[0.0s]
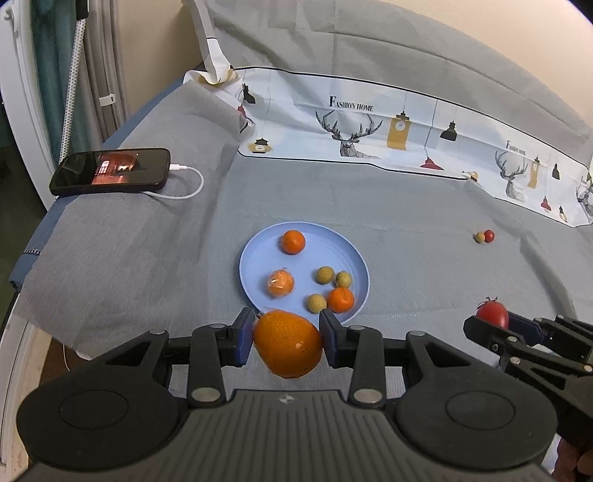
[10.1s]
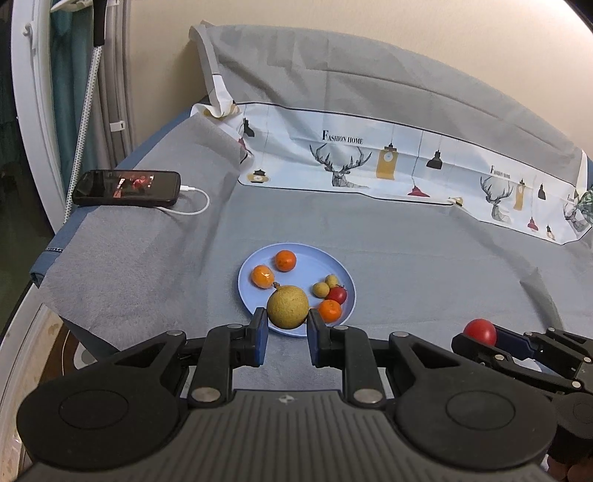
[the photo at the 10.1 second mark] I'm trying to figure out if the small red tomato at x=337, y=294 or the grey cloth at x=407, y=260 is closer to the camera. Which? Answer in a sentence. In the depth comparison of the small red tomato at x=337, y=294 and the grey cloth at x=407, y=260, the closer one is the small red tomato.
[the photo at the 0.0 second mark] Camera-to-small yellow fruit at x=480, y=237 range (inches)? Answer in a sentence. From the lens, the small yellow fruit at x=480, y=237 is about 21.0 inches away.
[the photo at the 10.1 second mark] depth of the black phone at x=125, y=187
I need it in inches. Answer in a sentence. By my estimate, the black phone at x=125, y=187 is 13.0 inches from the camera.
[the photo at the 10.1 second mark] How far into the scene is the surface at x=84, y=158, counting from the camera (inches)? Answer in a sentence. From the lens, the surface at x=84, y=158 is about 25.4 inches away.
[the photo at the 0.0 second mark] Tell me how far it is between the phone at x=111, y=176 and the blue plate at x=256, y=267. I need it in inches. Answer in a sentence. The blue plate at x=256, y=267 lies at a distance from the phone at x=111, y=176 of about 9.6 inches.
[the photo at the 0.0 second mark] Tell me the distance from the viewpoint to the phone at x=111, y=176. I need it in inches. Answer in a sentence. In camera coordinates, the phone at x=111, y=176 has a depth of 10.6 inches.
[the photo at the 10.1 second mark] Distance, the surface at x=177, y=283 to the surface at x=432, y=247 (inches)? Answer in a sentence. As the crow flies, the surface at x=177, y=283 to the surface at x=432, y=247 is 22.3 inches.
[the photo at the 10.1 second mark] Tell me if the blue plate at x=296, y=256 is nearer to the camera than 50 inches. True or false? True
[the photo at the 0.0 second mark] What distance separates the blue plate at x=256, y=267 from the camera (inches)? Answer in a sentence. The blue plate at x=256, y=267 has a depth from the camera of 16.2 inches.
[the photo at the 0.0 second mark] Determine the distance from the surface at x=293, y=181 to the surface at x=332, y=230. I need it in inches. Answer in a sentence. The direct distance between the surface at x=293, y=181 and the surface at x=332, y=230 works out to 7.0 inches.
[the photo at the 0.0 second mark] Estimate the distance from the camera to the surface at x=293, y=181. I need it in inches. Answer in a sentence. The camera sees the surface at x=293, y=181 at a depth of 22.9 inches.
